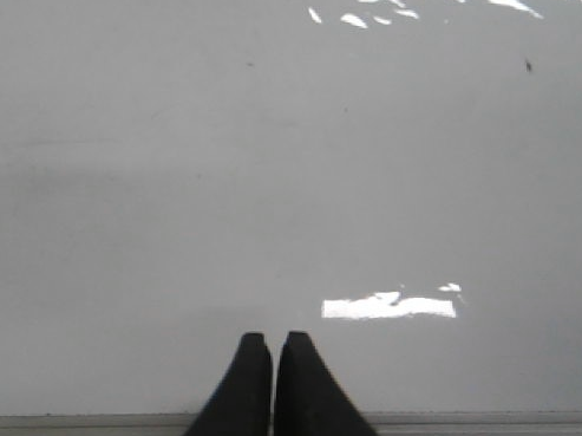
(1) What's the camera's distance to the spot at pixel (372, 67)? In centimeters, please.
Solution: The camera is 17.7 centimeters from the spot at pixel (372, 67).
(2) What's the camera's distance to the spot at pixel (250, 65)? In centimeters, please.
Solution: The camera is 17.7 centimeters from the spot at pixel (250, 65).
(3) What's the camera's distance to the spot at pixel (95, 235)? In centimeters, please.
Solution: The camera is 17.1 centimeters from the spot at pixel (95, 235).
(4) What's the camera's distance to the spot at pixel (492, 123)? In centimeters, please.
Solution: The camera is 17.5 centimeters from the spot at pixel (492, 123).
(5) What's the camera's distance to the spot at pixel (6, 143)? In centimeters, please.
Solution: The camera is 17.3 centimeters from the spot at pixel (6, 143).
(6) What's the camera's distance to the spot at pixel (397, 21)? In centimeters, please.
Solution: The camera is 17.8 centimeters from the spot at pixel (397, 21).
